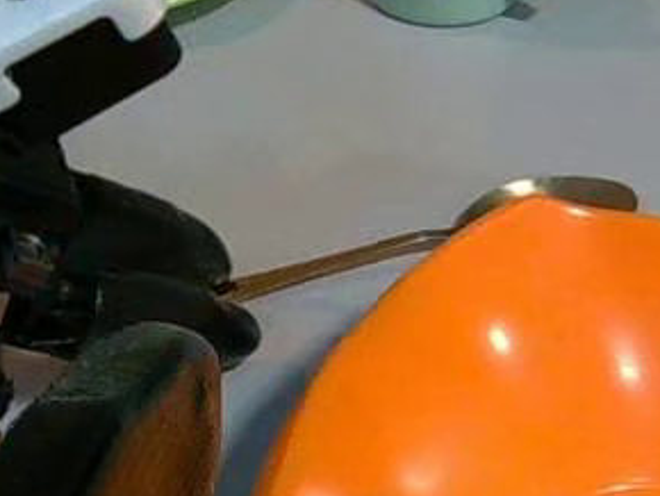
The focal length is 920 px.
[INFO] more remote of the spot at pixel (114, 321) and the spot at pixel (576, 67): the spot at pixel (576, 67)
[INFO] deeper object, the spot at pixel (627, 485) vs the spot at pixel (545, 119): the spot at pixel (545, 119)
[INFO] the spot at pixel (278, 447) camera depth: 18.5 cm
[INFO] depth margin the spot at pixel (422, 219) over the spot at pixel (35, 208): 10.1 cm
[INFO] line length the spot at pixel (278, 447) to the spot at pixel (35, 208): 7.4 cm
[INFO] true distance the spot at pixel (545, 119) to the spot at pixel (422, 219): 7.8 cm
